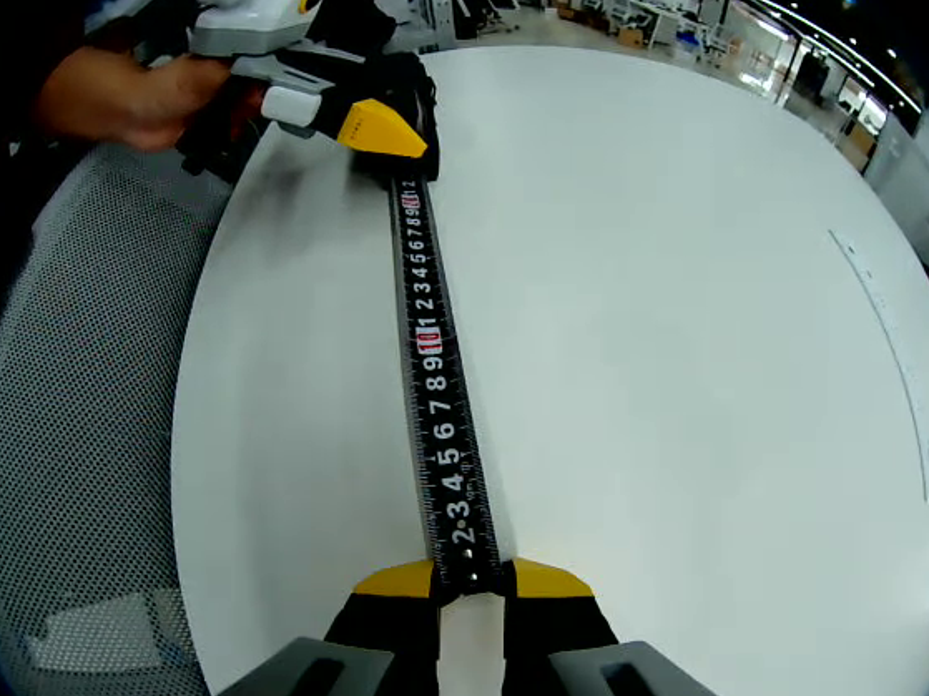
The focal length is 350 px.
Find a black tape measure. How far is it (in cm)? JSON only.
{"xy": [454, 495], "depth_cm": 11.3}
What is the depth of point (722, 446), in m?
0.136
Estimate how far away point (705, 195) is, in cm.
19.5
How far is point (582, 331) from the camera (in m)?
0.159
